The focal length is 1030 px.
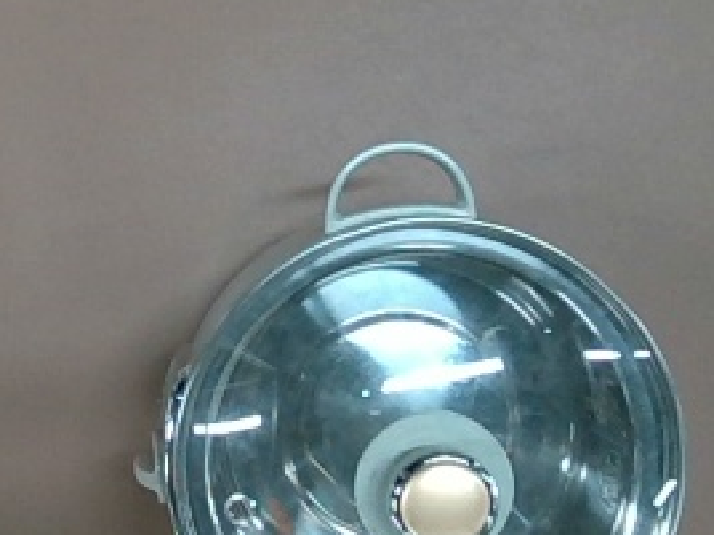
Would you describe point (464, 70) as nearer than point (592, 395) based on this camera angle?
No

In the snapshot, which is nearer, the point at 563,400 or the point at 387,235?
the point at 387,235

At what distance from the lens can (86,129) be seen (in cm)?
59.8

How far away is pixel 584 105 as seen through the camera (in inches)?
24.58

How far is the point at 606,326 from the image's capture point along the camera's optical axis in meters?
0.510

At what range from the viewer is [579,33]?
24.50 inches

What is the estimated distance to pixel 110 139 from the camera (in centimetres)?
60.0

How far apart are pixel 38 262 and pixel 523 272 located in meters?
0.281

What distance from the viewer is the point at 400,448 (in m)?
0.453

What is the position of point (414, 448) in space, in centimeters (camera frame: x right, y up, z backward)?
(2.4, -7.9, -45.0)

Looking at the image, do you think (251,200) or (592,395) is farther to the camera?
(251,200)

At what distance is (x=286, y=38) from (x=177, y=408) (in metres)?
0.233

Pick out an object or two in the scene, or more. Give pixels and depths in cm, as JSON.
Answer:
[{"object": "pot", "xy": [424, 496], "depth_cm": 43.8}]

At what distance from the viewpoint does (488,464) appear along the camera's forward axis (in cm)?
45.2

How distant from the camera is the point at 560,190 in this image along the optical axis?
2.051 ft

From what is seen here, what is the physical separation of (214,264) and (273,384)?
85 mm

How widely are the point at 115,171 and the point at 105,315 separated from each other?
86mm

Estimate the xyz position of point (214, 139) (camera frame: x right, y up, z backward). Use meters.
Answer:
(-0.085, 0.075, -0.605)
